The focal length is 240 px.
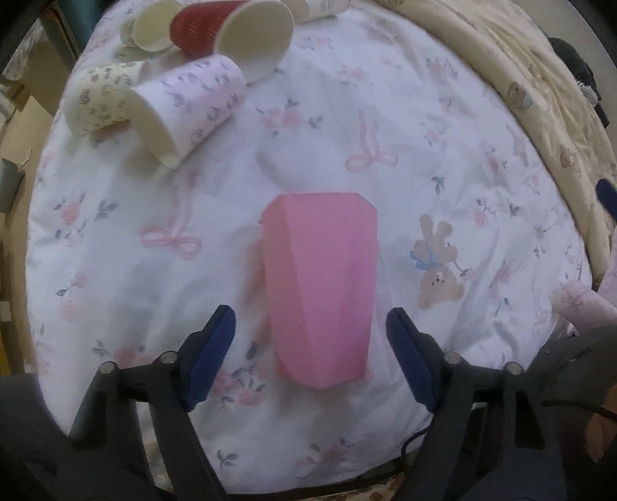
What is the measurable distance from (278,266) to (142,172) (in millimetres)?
135

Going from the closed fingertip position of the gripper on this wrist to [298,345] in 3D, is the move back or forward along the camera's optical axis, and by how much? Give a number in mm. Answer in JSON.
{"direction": "back", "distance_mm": 23}

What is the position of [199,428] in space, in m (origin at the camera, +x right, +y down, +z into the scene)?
(-0.078, 0.129, 0.118)

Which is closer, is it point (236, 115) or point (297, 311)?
point (297, 311)

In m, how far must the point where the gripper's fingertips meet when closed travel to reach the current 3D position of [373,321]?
0.06

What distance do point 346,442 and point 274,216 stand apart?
162mm

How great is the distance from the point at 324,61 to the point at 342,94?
57 millimetres

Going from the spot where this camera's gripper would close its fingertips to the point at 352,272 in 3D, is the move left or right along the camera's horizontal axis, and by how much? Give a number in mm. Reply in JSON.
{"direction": "right", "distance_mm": 20}

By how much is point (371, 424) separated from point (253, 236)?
6.26 inches

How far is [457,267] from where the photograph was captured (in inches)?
6.96

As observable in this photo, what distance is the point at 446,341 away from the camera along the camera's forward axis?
0.516 feet

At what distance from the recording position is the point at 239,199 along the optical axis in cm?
15.9

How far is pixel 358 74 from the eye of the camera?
7.95 inches

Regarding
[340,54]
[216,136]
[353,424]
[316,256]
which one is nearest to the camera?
[316,256]

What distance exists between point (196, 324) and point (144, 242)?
0.07 metres

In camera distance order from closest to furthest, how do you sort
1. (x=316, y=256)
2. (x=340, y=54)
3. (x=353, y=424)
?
(x=316, y=256)
(x=353, y=424)
(x=340, y=54)

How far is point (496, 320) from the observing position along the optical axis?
17.5 cm

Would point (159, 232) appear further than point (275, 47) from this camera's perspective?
No

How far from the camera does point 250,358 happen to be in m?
0.14

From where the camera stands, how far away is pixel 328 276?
4.15 inches

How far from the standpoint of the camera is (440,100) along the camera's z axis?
0.22 m

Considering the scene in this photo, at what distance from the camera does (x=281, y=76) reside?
18.4 centimetres

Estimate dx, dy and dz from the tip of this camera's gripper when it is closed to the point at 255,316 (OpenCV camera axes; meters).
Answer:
(-0.035, 0.009, 0.015)

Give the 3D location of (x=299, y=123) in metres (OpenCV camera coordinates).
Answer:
(-0.008, -0.103, 0.177)

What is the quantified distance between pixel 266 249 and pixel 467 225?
0.19 m

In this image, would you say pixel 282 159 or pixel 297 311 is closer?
pixel 297 311

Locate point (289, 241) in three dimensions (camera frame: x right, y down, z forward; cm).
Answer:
(-0.9, -0.3, 10.7)
